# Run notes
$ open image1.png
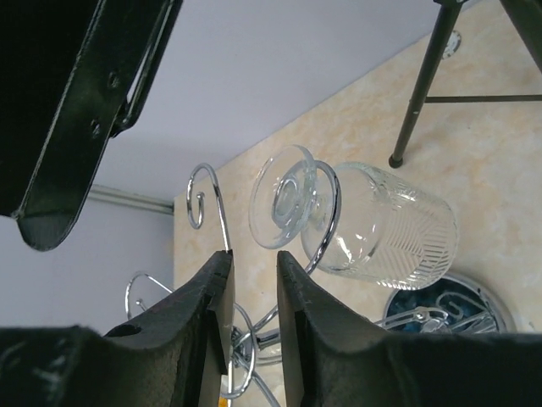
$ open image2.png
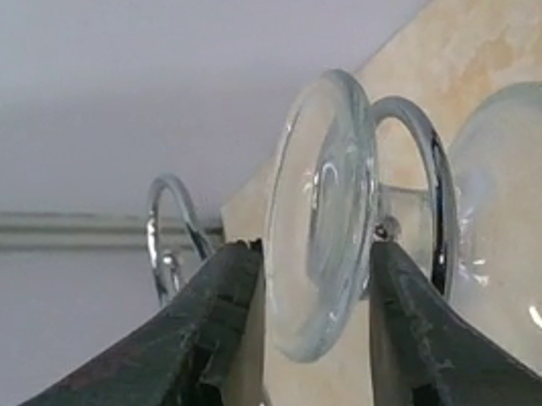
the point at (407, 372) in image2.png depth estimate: 0.10 m
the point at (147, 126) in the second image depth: 0.81 m
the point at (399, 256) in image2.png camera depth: 0.13 m
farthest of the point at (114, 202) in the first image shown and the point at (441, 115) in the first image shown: the point at (114, 202) in the first image shown
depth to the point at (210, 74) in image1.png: 0.57 m
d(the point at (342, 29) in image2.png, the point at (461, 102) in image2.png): 0.12 m
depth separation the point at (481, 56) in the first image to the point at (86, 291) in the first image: 0.35 m
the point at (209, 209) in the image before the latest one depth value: 0.86 m
